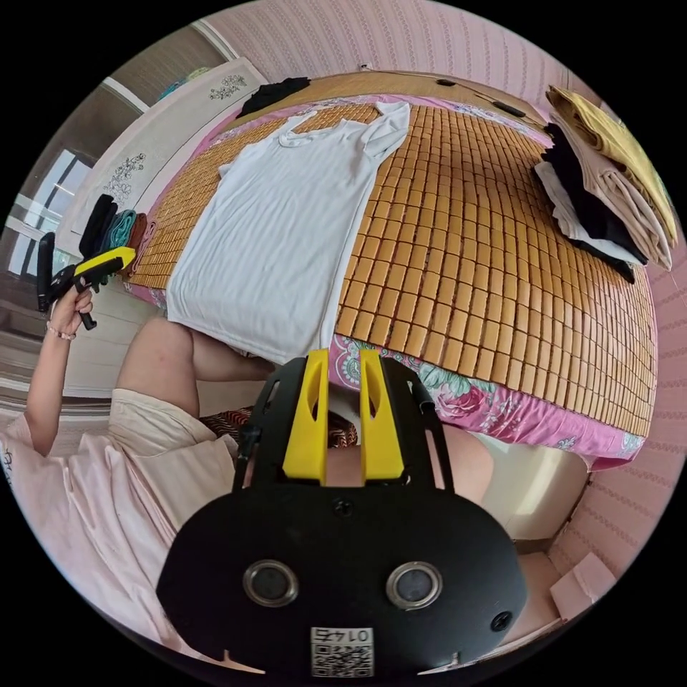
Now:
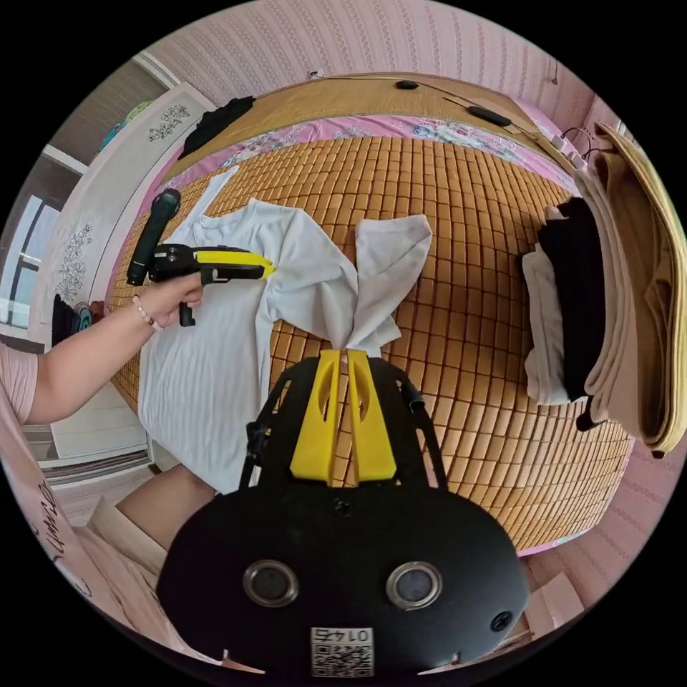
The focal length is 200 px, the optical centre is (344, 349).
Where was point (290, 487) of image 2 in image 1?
on the gripper
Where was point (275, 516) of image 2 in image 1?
on the gripper
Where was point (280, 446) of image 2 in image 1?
on the gripper
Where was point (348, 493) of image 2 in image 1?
on the gripper
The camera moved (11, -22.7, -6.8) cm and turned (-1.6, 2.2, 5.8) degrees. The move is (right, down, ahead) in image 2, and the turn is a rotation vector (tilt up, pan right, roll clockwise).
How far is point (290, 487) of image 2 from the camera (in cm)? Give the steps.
Match in image 1: it moves with the camera, so can't triangulate
Depth by eye ≈ 4.8 cm
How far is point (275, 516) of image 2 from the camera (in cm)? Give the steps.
Match in image 1: it moves with the camera, so can't triangulate
Depth by eye ≈ 4.0 cm
